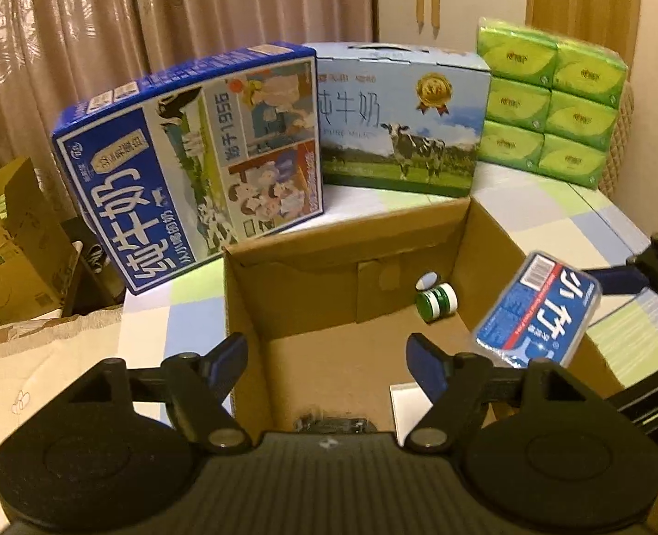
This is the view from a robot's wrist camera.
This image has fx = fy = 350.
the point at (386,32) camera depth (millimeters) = 1054
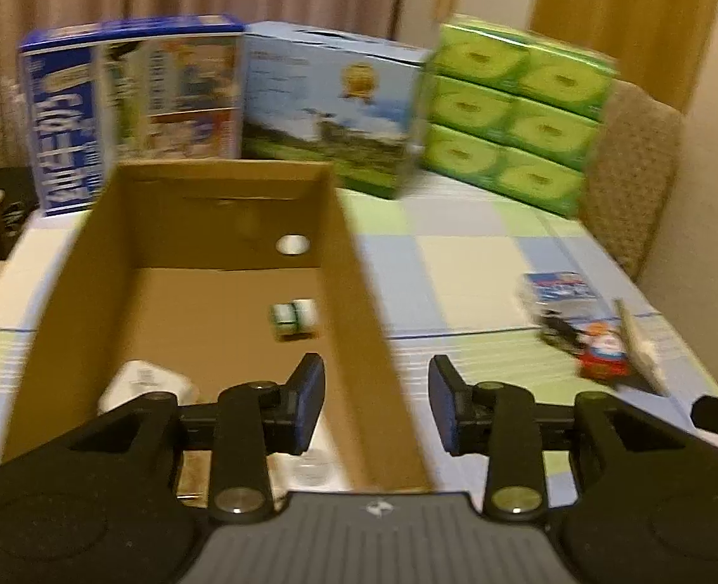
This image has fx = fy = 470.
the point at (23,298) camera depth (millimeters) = 411
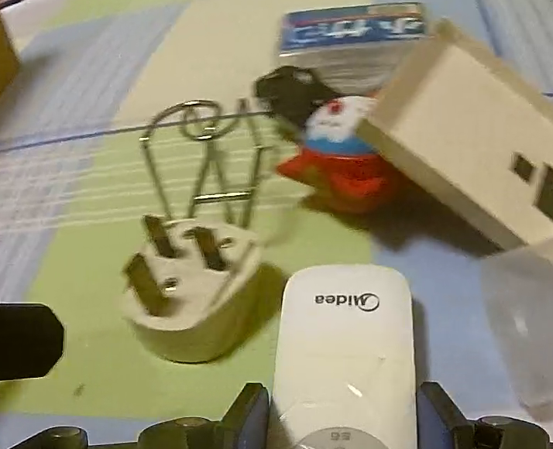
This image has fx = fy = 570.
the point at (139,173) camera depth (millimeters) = 285
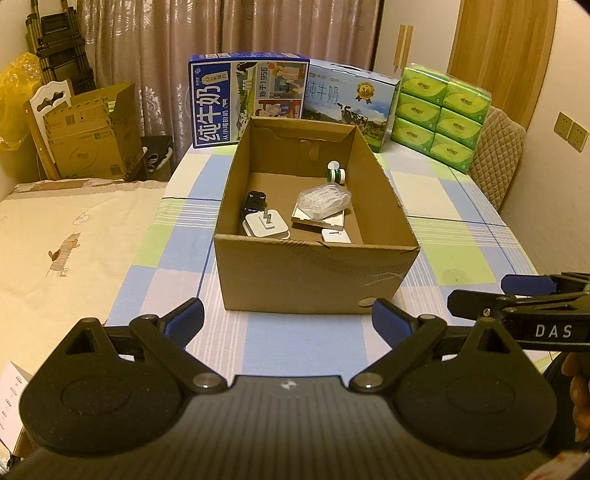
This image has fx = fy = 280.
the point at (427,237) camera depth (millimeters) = 478
